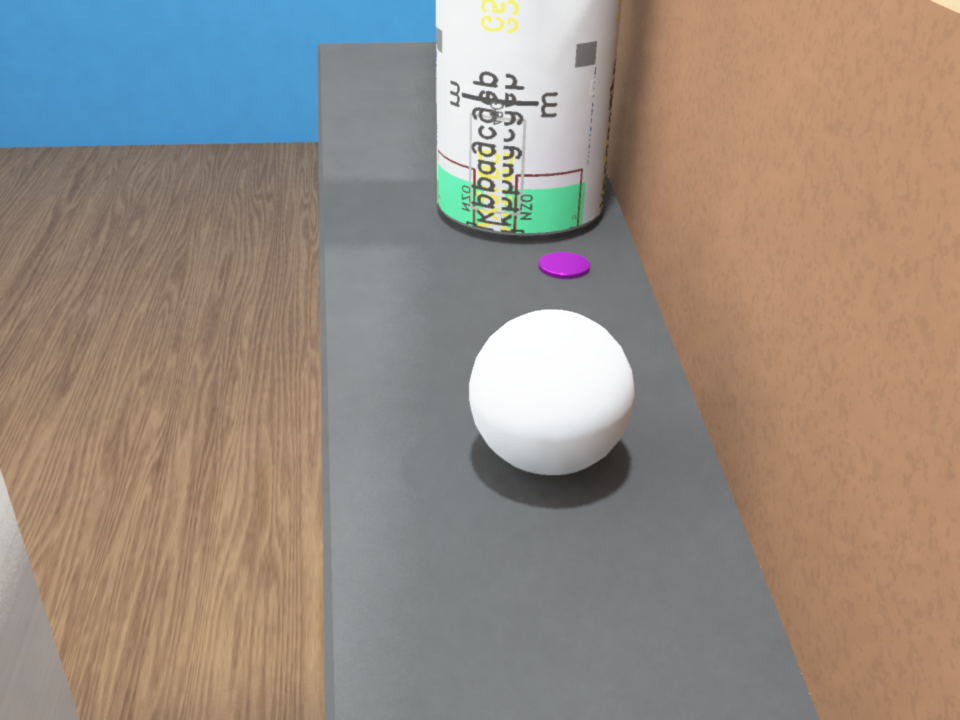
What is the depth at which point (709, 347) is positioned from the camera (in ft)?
0.81

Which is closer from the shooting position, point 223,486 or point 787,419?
point 787,419

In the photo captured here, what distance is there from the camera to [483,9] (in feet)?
1.01

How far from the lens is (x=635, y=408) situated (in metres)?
0.26

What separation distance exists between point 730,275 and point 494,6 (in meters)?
0.14

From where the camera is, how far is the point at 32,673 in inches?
31.71

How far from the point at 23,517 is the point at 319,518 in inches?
19.54

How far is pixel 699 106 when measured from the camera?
0.26 m

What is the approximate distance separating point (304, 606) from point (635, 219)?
1.19 metres

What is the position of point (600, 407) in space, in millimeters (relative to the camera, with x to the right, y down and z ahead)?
(27, 11, 209)

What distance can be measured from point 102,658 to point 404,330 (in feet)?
4.02

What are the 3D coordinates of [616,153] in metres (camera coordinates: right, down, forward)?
(0.057, -0.087, 0.390)

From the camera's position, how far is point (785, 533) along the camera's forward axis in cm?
18.9

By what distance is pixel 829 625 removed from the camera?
0.17 meters

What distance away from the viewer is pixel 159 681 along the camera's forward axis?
128.6 centimetres

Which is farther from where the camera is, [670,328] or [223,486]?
[223,486]

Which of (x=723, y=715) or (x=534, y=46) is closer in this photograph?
(x=723, y=715)
